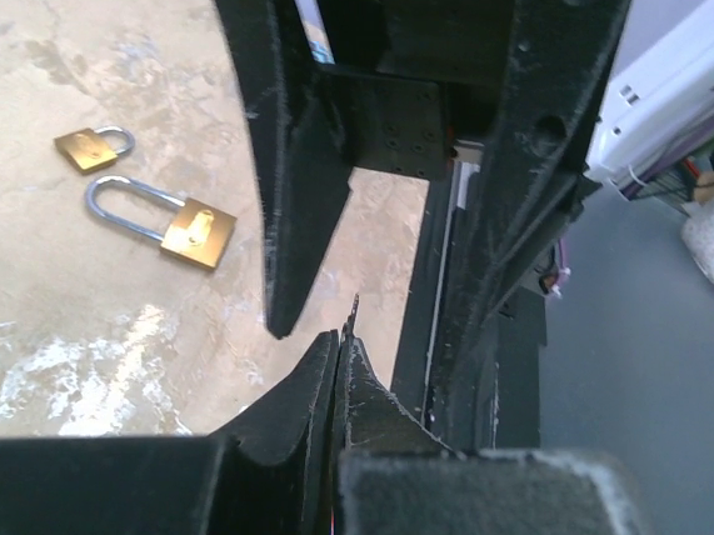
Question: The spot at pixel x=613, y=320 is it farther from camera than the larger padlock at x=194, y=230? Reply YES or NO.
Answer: YES

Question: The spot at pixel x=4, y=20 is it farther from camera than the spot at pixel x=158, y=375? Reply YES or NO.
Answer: YES

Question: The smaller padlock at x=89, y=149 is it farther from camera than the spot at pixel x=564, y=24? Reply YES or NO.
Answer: YES

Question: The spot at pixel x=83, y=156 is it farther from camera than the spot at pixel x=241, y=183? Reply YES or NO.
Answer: NO

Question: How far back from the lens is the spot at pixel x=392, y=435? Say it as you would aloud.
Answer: eight centimetres

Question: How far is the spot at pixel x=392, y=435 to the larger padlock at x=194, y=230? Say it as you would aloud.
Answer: thirty-five centimetres

